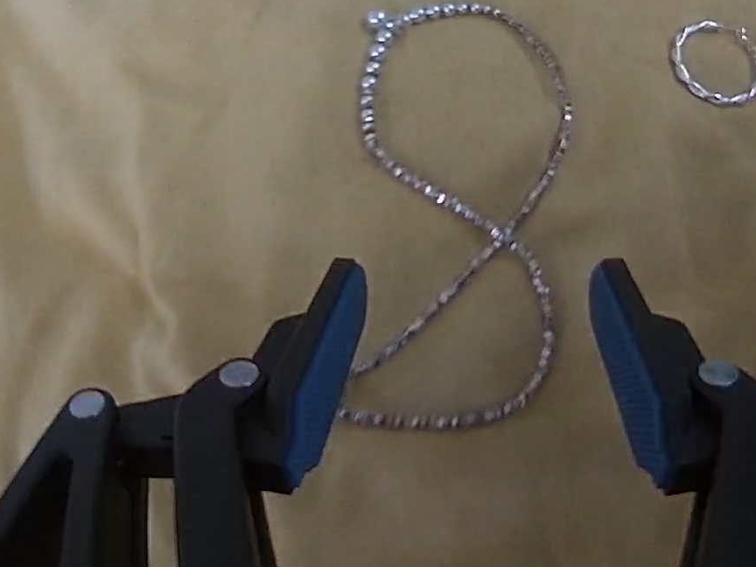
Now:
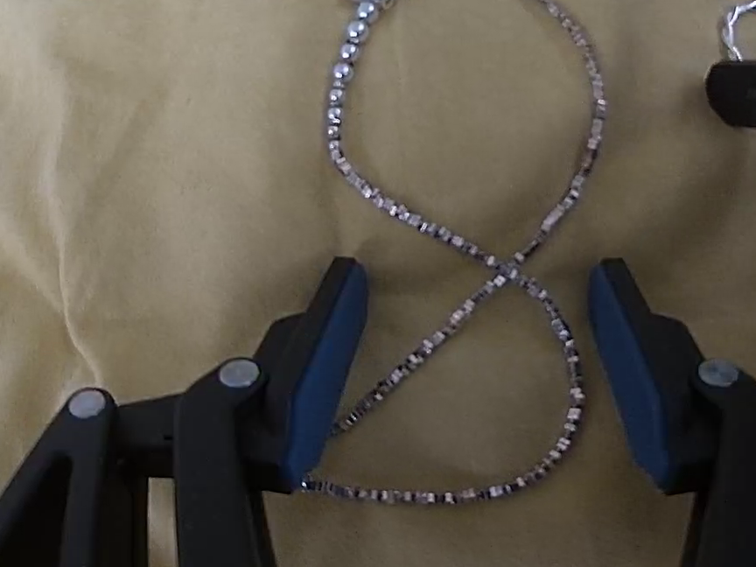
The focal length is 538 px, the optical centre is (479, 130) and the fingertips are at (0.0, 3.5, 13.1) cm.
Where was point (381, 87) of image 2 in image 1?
[401, 95]
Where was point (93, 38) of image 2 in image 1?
[160, 58]
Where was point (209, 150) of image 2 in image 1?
[266, 145]
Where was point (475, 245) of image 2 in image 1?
[478, 214]
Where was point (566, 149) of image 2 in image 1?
[543, 141]
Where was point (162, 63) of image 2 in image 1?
[221, 78]
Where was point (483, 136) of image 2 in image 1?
[480, 133]
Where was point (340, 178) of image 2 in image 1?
[373, 163]
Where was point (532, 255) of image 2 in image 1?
[522, 223]
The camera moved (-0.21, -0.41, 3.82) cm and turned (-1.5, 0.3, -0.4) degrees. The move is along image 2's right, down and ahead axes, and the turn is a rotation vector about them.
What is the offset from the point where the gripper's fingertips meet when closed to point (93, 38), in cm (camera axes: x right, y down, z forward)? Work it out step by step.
Match in image 1: (160, 58)
Lens distortion: too large to triangulate
Depth by eye: about 12.6 cm
Right of the camera: about -11.3 cm
Down from the camera: about -2.7 cm
Offset = (right, down, depth) - fingertips = (-11.3, -2.7, 12.6) - (0.0, 3.5, 13.1) = (-11.3, -6.2, -0.5) cm
Between the fingers? no
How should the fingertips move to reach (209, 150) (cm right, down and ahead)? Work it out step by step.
Match in image 1: (266, 145)
Lens distortion: too large to triangulate
Depth by eye: about 11.5 cm
Right of the camera: about -6.3 cm
Down from the camera: about 0.5 cm
Offset = (right, down, depth) - fingertips = (-6.3, 0.5, 11.5) - (0.0, 3.5, 13.1) = (-6.3, -3.0, -1.6) cm
Between the fingers? no
